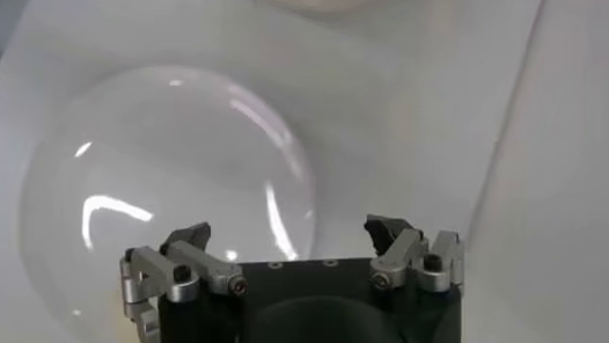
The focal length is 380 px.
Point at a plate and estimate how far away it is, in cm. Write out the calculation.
Position in the image: (169, 153)
Edges: (22, 260), (288, 128)
Apparent size = √((288 - 22)² + (260 - 128)²) = 297 px
Actual size ≈ 31.8 cm
Depth = focal length × actual size / apparent size = 380 × 31.8 / 297 = 40.7 cm
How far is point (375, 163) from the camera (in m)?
0.48
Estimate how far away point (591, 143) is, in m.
0.40
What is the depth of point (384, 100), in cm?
48.7
